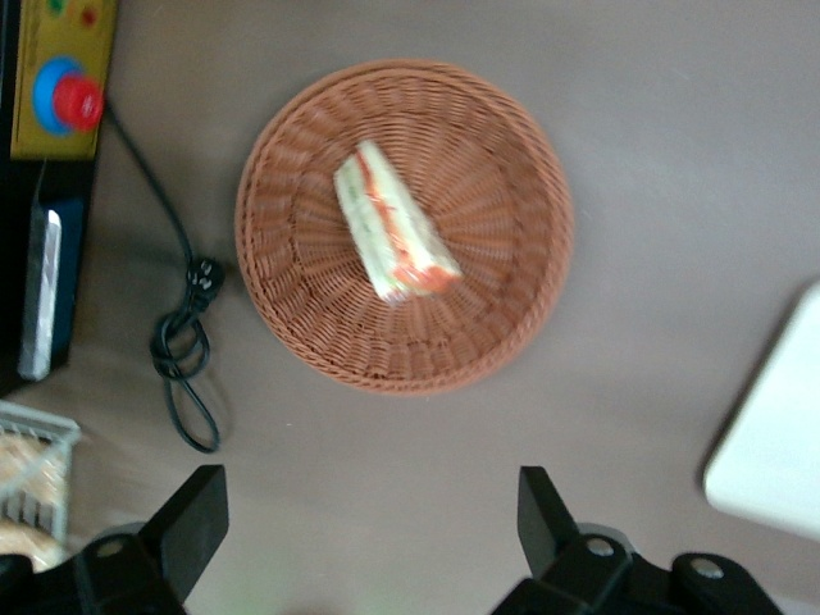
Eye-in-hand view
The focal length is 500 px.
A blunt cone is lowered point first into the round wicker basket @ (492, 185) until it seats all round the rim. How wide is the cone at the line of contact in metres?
0.272
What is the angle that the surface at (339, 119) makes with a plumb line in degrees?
33
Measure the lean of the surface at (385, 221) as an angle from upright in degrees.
46
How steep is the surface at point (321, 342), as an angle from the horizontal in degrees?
59
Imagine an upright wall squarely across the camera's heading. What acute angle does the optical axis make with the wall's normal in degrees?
73
